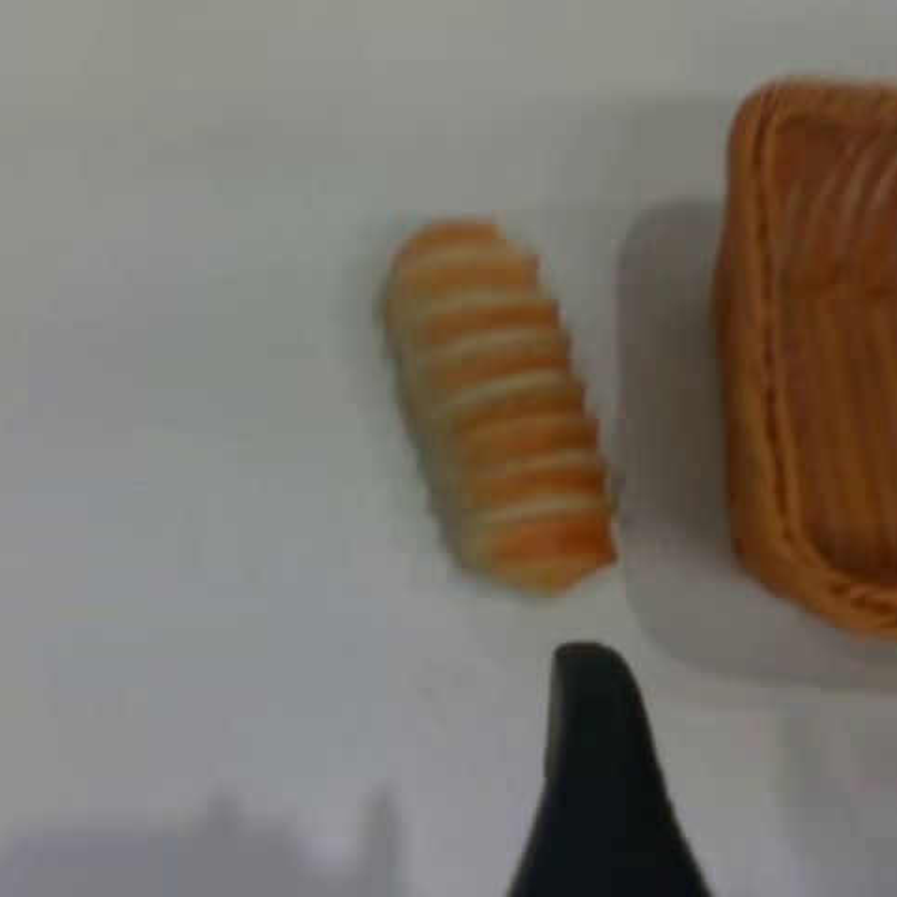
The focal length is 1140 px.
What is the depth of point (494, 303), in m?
0.365
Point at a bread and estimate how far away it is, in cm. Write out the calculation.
Location: (505, 434)
Endpoints: (435, 224), (560, 592)
Size in the image = sqrt((560 - 435)^2 + (592 - 224)^2) = 389 px
Physical size: about 12.7 cm
Distance = focal length * physical size / size in the image = 1140 * 12.7 / 389 = 37.2 cm
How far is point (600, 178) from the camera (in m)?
0.447
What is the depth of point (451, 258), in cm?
37.0
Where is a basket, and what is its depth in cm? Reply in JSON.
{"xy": [849, 284], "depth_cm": 43.7}
